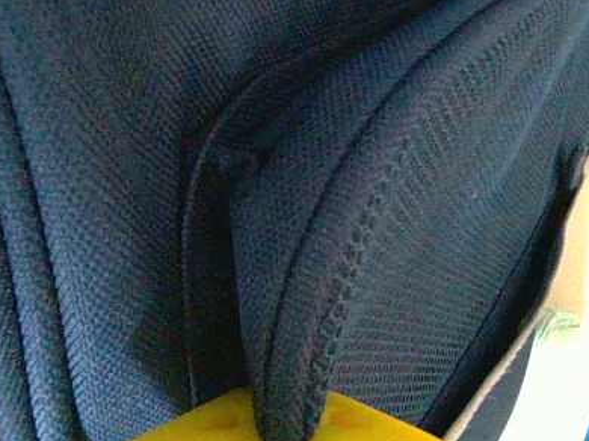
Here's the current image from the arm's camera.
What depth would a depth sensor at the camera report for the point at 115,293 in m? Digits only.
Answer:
0.09
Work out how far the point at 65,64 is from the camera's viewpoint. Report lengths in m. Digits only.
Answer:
0.07
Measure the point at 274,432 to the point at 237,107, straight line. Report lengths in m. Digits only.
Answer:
0.05
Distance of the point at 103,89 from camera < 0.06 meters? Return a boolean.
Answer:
false
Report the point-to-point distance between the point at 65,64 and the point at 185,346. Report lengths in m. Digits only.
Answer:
0.05
